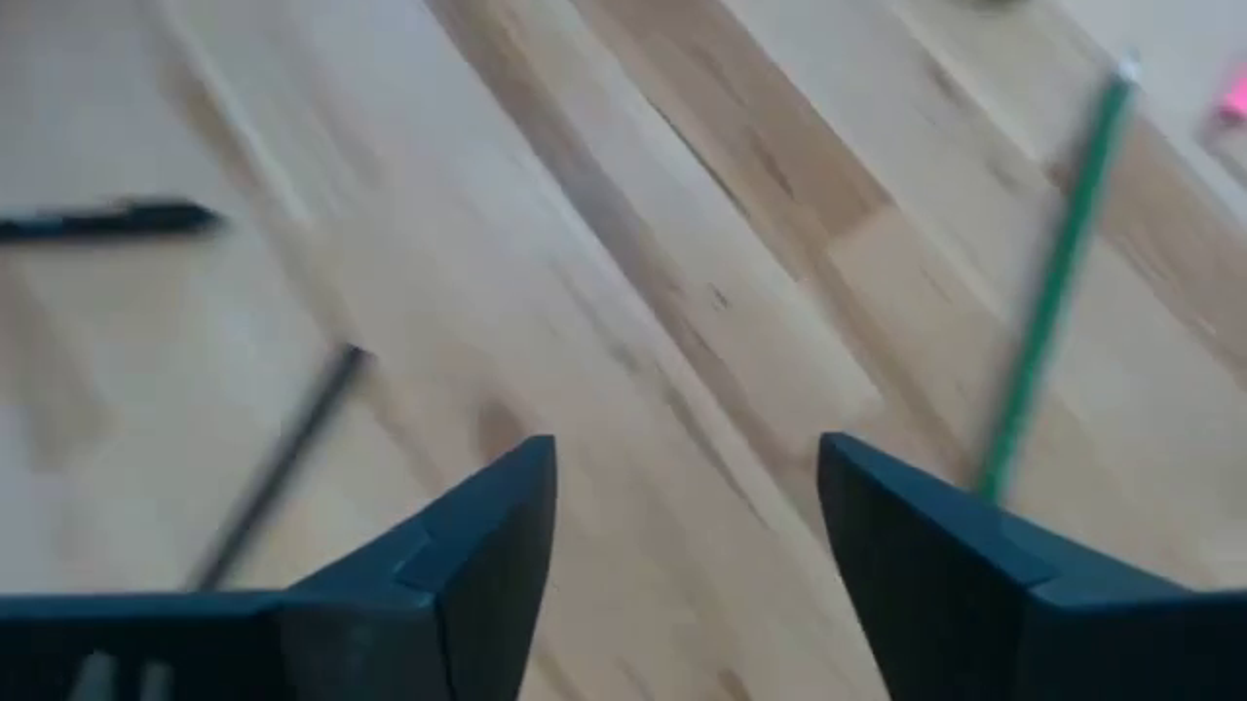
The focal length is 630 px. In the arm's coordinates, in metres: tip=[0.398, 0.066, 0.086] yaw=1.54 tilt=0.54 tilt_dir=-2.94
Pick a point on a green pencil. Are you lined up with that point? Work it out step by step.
Green pencil: pixel (1053, 293)
Going straight down, the gripper lands at: (707, 459)
Gap right in the picture ≈ 0.110 m
Gap up in the picture ≈ 0.052 m
Picture right, in the arm's axes = (cos(yaw), sin(yaw)) = (cos(1.54), sin(1.54)) = (0.031, 1.000)
Picture up, in the arm's axes = (-sin(yaw), cos(yaw)) = (-1.000, 0.031)
Move = gap right × picture right + gap up × picture up = 0.110 × (0.031, 1.000) + 0.052 × (-1.000, 0.031) = (-0.049, 0.112) m
Goal = tip + move = (0.398, 0.066) + (-0.049, 0.112) = (0.349, 0.178) m
Length of the move = √((-0.049)² + 0.112²) = 0.122 m
Lined up (within 0.02 m)? 0.122 ≥ 0.02, so no
